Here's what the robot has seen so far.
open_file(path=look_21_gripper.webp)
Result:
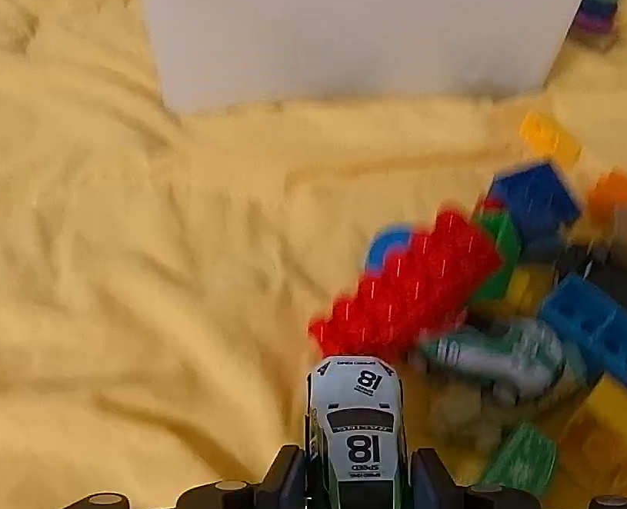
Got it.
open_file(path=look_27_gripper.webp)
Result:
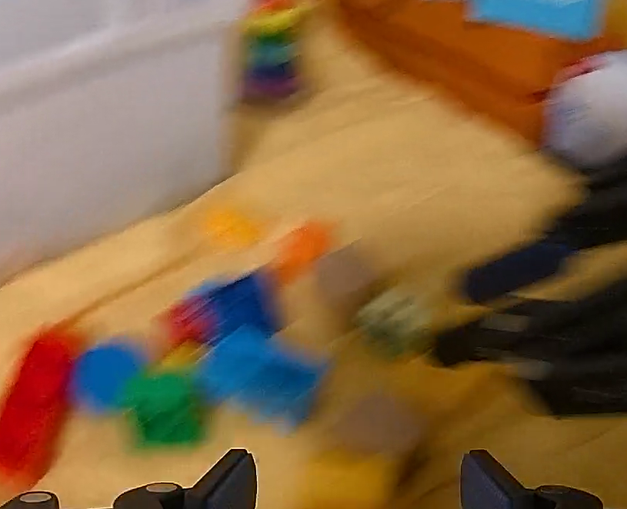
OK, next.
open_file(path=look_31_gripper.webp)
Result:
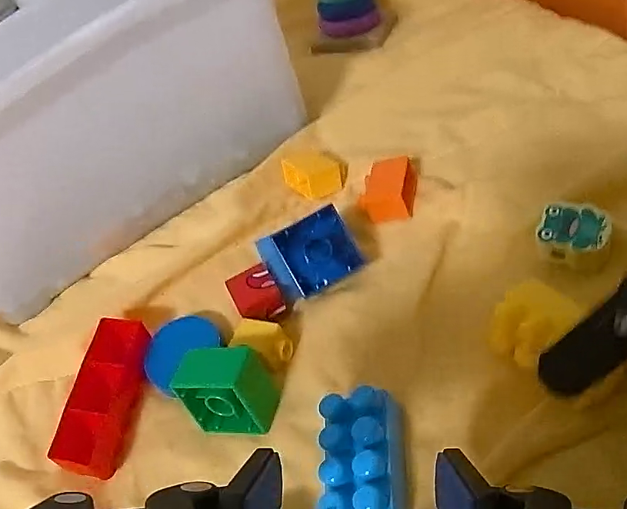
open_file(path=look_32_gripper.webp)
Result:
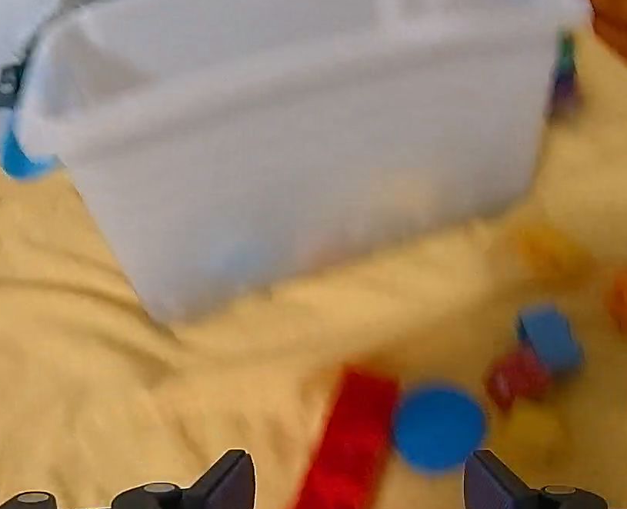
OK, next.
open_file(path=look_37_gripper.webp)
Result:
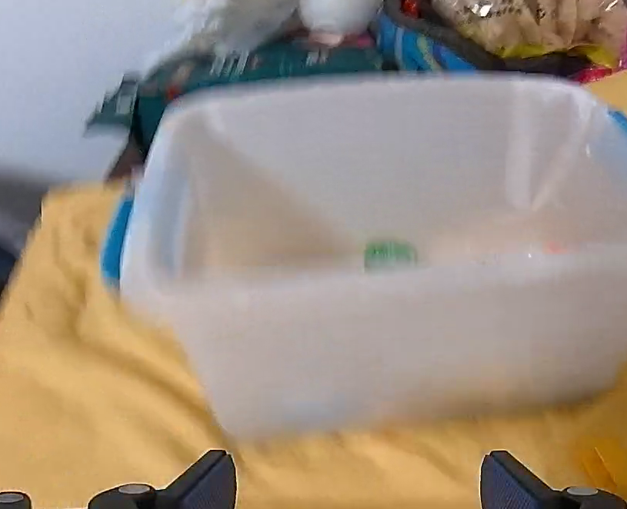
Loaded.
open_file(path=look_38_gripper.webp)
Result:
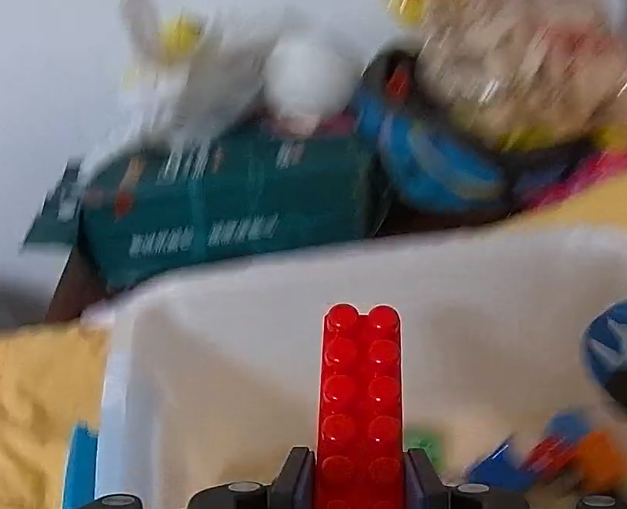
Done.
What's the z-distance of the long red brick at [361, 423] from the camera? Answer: about 5.5 inches
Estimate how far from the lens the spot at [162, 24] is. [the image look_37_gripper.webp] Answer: about 27.4 inches
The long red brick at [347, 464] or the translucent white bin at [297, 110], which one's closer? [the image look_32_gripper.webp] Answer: the long red brick
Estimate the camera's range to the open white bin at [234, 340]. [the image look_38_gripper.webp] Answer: about 10.6 inches
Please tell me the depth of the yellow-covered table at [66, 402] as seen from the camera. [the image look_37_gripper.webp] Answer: about 12.6 inches
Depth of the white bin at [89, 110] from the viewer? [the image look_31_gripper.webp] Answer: about 10.8 inches
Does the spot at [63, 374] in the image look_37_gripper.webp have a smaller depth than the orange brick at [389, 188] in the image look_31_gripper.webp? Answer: no
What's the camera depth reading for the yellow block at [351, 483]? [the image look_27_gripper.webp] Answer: about 7.2 inches
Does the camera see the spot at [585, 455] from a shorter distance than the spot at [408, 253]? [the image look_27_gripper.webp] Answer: yes
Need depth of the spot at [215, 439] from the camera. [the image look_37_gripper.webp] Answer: about 11.7 inches
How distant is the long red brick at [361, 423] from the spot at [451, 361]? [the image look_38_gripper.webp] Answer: about 6.8 inches
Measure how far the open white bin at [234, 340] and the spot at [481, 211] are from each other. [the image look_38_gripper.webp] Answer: about 12.3 inches
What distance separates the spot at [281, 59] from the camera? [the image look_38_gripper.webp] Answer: about 20.0 inches
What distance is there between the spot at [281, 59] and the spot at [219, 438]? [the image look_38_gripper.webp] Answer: about 13.8 inches
